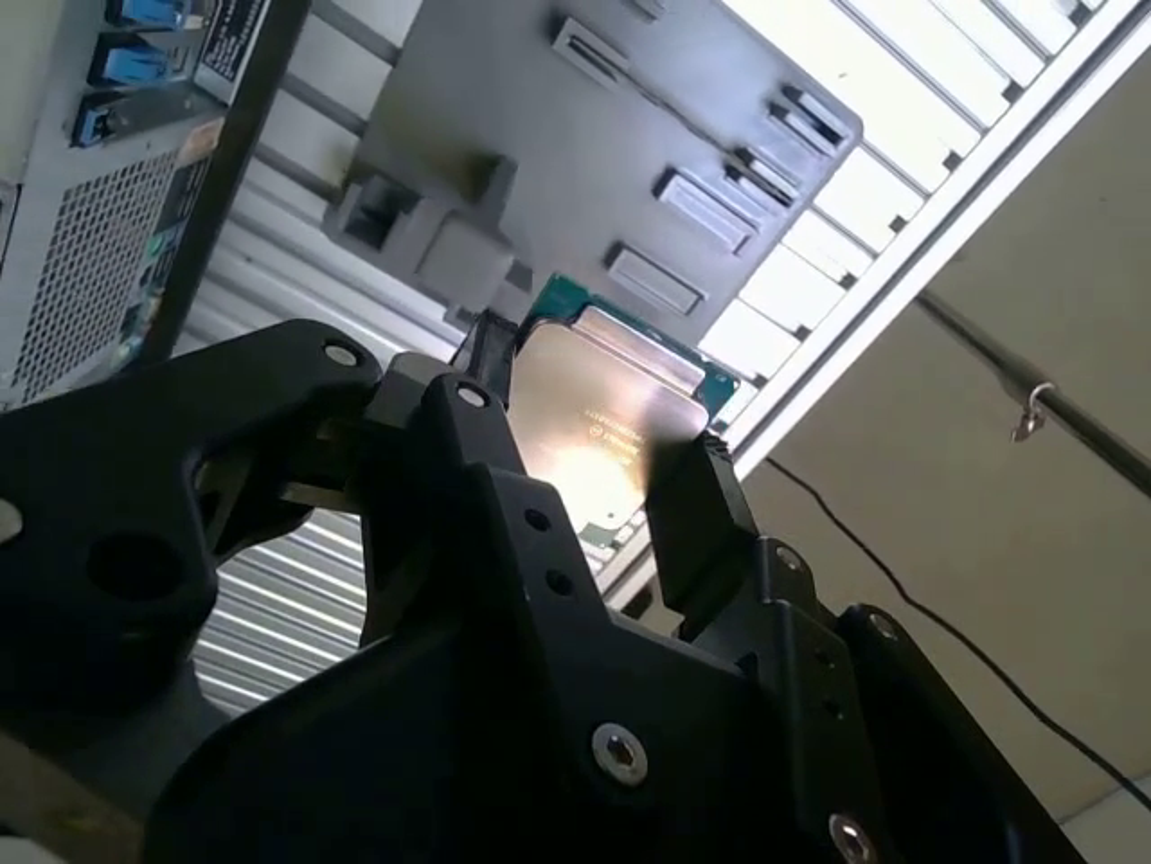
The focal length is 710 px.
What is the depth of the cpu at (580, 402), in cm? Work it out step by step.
Actual size ≈ 3.4 cm
Opposite edges: (516, 350), (648, 458)
Size in the image = sqrt((648 - 516)^2 + (458 - 350)^2) = 171 px
Distance from the camera = focal length * actual size / size in the image = 710 * 3.4 / 171 = 14.1 cm
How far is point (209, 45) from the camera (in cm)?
32.9
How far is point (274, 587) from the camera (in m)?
0.535
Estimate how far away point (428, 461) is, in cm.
9.8
